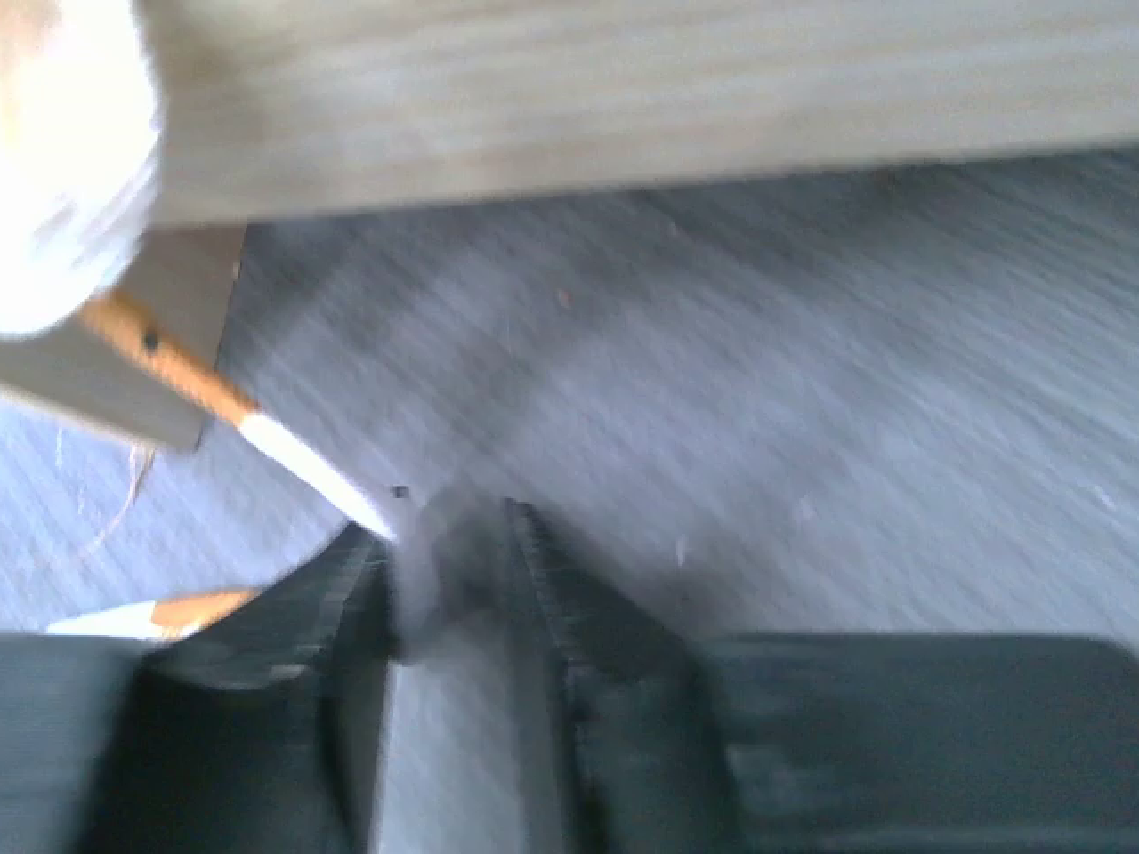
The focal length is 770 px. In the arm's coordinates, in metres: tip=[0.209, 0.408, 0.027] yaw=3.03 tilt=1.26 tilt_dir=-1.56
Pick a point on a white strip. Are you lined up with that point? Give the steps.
White strip: pixel (342, 497)
Spot straight below the gripper: (449, 516)
Error right in the image ≈ -0.013 m
Error up in the image ≈ 0.000 m
Image right, in the arm's axes = (cos(yaw), sin(yaw)) = (cos(3.03), sin(3.03)) = (-0.994, 0.111)
Image up, in the arm's axes = (-sin(yaw), cos(yaw)) = (-0.111, -0.994)
Move = error right * image right + error up * image up = -0.013 * (-0.994, 0.111) + 0.000 * (-0.111, -0.994) = (0.013, -0.001) m
Target = tip + move = (0.209, 0.408) + (0.013, -0.001) = (0.222, 0.407) m
Length of the move = sqrt(0.013^2 + (-0.001)^2) = 0.013 m
Lined up (within 0.02 m)? 0.013 < 0.02, so yes
